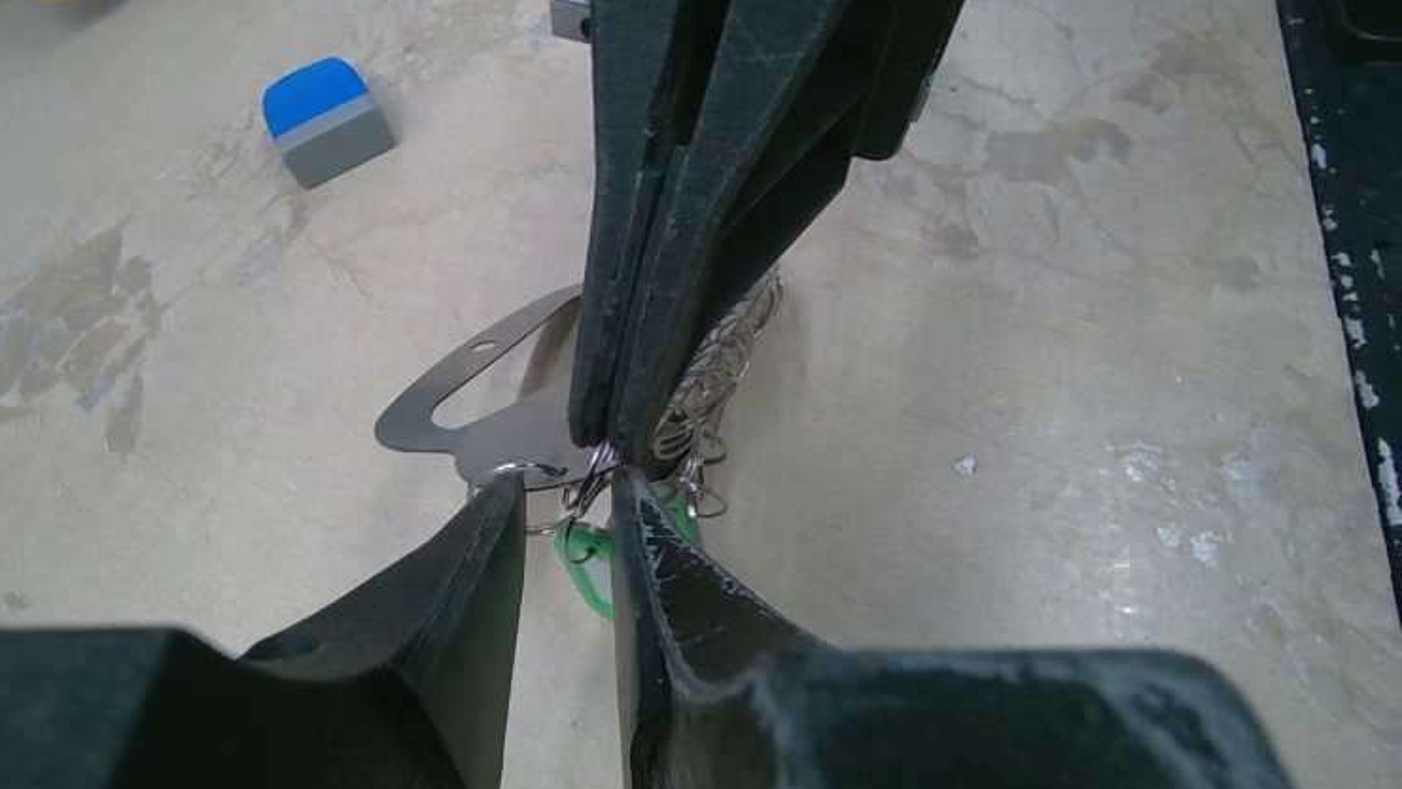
How far off is the blue block at pixel 324,118 from whoever took this picture? 0.320 metres
Measured side to side, is the blue block at pixel 324,118 larger than 0.02 metres? Reply YES or NO. YES
